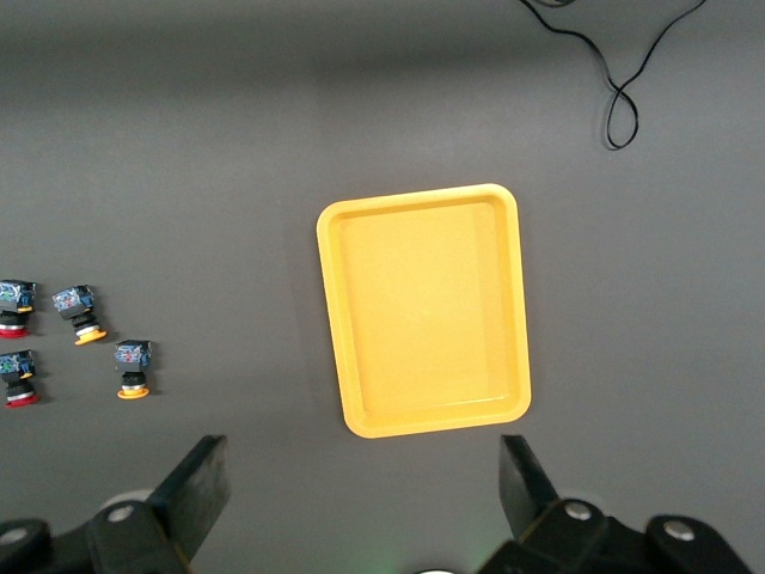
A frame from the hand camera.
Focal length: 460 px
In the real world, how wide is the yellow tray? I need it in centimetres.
26.4 centimetres

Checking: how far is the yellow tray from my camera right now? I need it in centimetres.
64.9 centimetres

